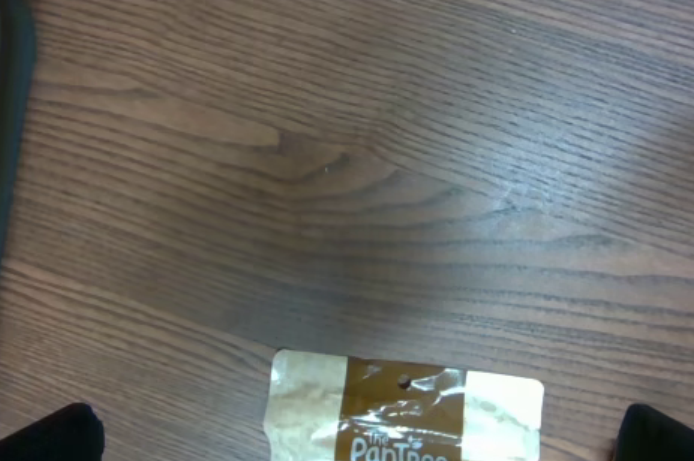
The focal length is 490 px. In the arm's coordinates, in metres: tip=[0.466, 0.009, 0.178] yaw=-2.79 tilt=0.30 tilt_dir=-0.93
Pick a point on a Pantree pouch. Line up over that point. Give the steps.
Pantree pouch: pixel (403, 439)
Spot straight below the gripper: (379, 267)
Offset right in the picture ≈ 0.017 m
Offset up in the picture ≈ -0.094 m
Picture right, in the arm's axes = (cos(yaw), sin(yaw)) = (cos(-2.79), sin(-2.79)) = (-0.939, -0.344)
Picture up, in the arm's axes = (-sin(yaw), cos(yaw)) = (0.344, -0.939)
Move = offset right · picture right + offset up · picture up = 0.017 · (-0.939, -0.344) + (-0.094) · (0.344, -0.939) = (-0.048, 0.082) m
Target = tip + move = (0.466, 0.009) + (-0.048, 0.082) = (0.418, 0.091) m
Length of the move = √((-0.048)² + 0.082²) = 0.095 m
Lined up before the move (within 0.02 m)? 0.095 ≥ 0.02, so no
